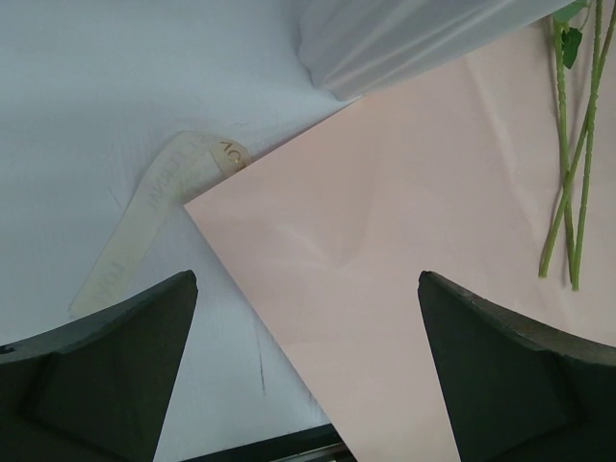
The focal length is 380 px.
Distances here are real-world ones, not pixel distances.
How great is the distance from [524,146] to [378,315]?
208 millimetres

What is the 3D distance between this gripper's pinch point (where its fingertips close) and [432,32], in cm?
12.3

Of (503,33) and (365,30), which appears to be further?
(365,30)

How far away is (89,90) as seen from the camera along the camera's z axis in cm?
25.1

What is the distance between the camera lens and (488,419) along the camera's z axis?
92 millimetres

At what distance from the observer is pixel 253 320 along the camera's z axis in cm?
30.5

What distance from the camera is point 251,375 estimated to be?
0.312 meters

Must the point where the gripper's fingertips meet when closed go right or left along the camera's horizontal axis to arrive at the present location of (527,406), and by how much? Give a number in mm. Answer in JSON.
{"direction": "right", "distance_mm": 45}

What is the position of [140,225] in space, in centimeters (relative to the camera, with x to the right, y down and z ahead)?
(-12.3, -0.8, 27.1)

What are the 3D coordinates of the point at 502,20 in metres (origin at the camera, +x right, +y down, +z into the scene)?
(0.076, -0.085, 0.147)

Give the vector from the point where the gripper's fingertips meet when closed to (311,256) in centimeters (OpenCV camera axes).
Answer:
(0.3, -0.1, 16.0)

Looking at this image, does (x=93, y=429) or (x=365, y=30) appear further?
(x=365, y=30)

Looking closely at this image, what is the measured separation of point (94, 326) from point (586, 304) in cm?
47.5

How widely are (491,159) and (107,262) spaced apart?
33.2 cm

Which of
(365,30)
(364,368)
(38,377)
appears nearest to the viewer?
(38,377)

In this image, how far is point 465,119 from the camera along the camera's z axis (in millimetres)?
329

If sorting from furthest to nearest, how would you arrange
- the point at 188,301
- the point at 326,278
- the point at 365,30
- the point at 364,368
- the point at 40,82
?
the point at 364,368
the point at 326,278
the point at 40,82
the point at 365,30
the point at 188,301

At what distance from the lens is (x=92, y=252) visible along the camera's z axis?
10.46 inches

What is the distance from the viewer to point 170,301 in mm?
123

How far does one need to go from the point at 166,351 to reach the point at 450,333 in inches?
3.51

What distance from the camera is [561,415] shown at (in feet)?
0.212

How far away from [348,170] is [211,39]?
13.9 centimetres

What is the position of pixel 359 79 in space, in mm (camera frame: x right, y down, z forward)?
(33, -104, 249)

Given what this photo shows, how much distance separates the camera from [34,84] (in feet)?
0.793

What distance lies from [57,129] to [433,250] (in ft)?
1.005

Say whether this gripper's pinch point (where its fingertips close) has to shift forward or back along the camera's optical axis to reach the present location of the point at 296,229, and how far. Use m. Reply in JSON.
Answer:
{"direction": "forward", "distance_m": 0.153}

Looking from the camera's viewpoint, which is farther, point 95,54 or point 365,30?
point 95,54
